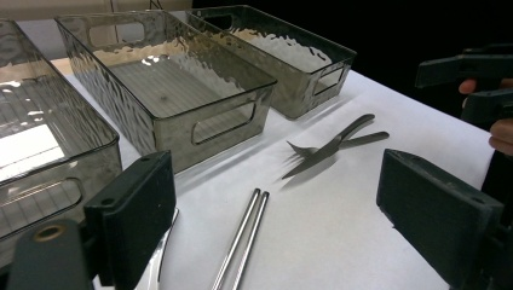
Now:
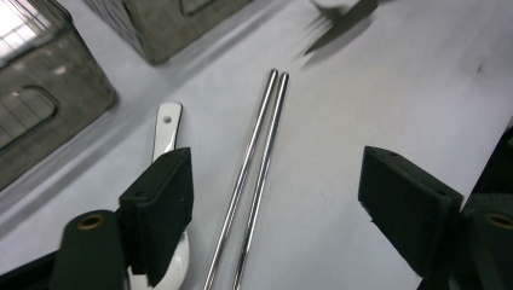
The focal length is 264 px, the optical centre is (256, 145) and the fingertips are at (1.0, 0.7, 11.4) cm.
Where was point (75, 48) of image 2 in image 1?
[112, 158]
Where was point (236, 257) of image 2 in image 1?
out of view
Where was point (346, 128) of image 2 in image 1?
[318, 241]
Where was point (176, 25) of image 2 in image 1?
[185, 151]
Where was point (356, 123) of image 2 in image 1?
[326, 237]
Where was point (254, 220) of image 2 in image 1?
out of view
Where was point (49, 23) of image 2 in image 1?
[99, 141]
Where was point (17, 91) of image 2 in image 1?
[61, 181]
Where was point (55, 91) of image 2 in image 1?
[87, 184]
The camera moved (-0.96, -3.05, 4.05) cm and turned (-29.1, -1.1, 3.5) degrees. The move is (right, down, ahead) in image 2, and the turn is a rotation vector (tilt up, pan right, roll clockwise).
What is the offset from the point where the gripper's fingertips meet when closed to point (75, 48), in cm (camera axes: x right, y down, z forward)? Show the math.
Match in image 1: (112, 158)
Lens distortion: small
Corrected for the turn = (112, 158) rotated by (29.1, 1.1, -3.5) degrees = (101, 26)
Parallax in x = 101 - 75 = 26 px
Pixels from centre = 101 - 256 = -155 px
Depth = (focal length * move right - pixels from centre * move ahead) / parallax = (264 * (-0.96) - (-155) * 4.05) / 26 = (-253.44 - (-627.75)) / 26 = 374.31 / 26 = 14.4 cm
Right of the camera = (x - centre x) * depth / focal length = (75 - 256) * 14.4 / 264 = -9.9 cm
Down from the camera = (y - centre y) * depth / focal length = (48 - 145) * 14.4 / 264 = -5.3 cm
From the fingertips = (right, down, depth) - fingertips = (-9.9, -5.3, 14.4) - (1.0, 0.7, 11.4) = (-10.9, -6.0, 3.0) cm
Is that point where the fingertips would close? no
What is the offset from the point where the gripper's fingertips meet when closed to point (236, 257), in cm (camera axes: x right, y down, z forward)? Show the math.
Match in image 1: out of view, so can't triangulate
Depth by eye ≈ 17.1 cm
Right of the camera = (x - centre x) * depth / focal length = (236 - 256) * 17.1 / 264 = -1.3 cm
Down from the camera = (y - centre y) * depth / focal length = (257 - 145) * 17.1 / 264 = 7.3 cm
From the fingertips = (right, down, depth) - fingertips = (-1.3, 7.3, 17.1) - (1.0, 0.7, 11.4) = (-2.3, 6.6, 5.7) cm
Is that point where the fingertips would close? no
